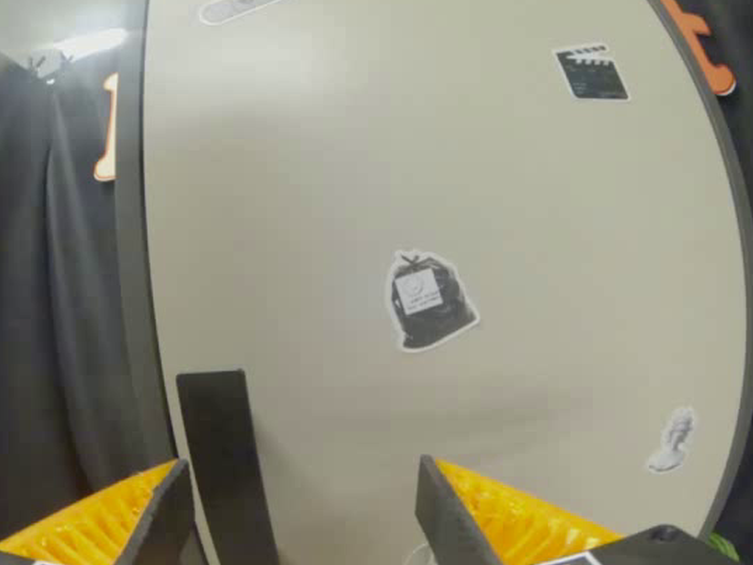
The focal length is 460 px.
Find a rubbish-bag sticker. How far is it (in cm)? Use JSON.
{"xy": [429, 295], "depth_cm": 20.0}
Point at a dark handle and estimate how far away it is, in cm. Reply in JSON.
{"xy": [210, 391], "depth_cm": 20.5}
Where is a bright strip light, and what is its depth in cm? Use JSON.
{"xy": [79, 47], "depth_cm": 86.6}
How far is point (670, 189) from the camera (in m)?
0.188
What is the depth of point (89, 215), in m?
0.796
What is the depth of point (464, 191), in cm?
20.0
